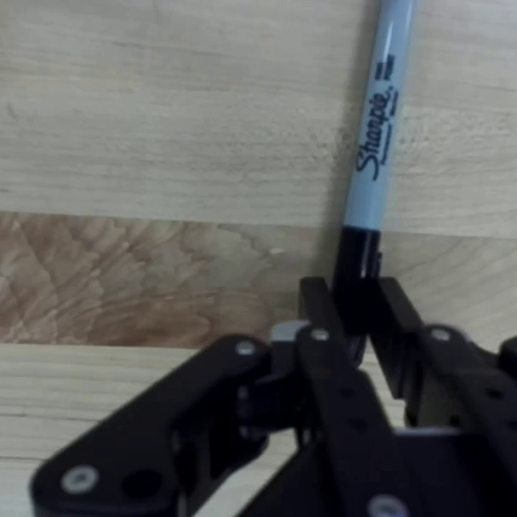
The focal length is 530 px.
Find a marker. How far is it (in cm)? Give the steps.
Position in the image: (357, 266)
Opposite edges: (357, 154), (393, 160)
Apparent size = √((393 − 357)² + (160 − 154)²) = 36 px
True size ≈ 1.2 cm
Depth = focal length × true size / apparent size = 530 × 1.2 / 36 = 17.7 cm
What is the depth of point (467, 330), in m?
0.19
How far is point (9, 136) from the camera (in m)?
0.16
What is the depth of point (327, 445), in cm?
8.3
